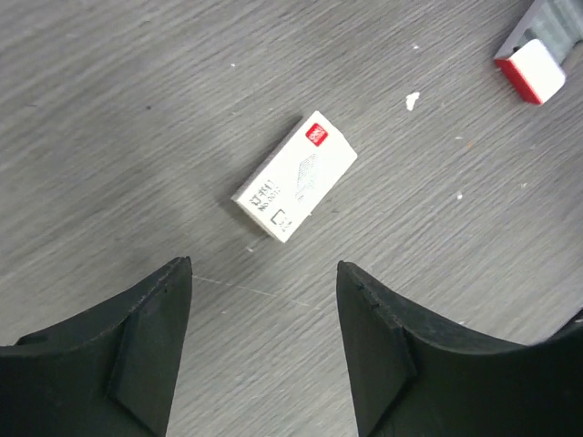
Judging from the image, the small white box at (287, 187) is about 5.5 cm long.
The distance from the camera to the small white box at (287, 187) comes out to 17.3 cm.
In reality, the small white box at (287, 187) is 3.0 cm wide.
